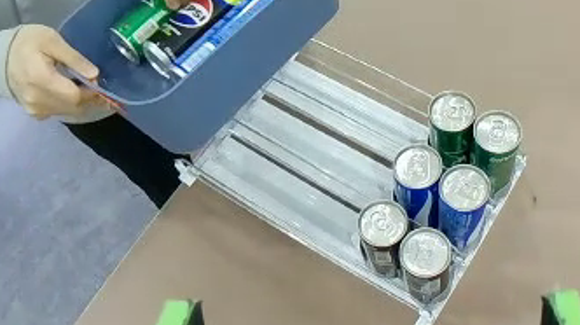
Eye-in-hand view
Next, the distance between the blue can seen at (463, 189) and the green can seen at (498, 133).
Around 7.4 cm, point to point.
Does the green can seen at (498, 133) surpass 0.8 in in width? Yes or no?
yes
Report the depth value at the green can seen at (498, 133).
The depth is 65.2 cm.
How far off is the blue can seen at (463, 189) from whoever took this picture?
About 62.2 cm from the camera.
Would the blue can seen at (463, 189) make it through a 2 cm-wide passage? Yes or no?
no
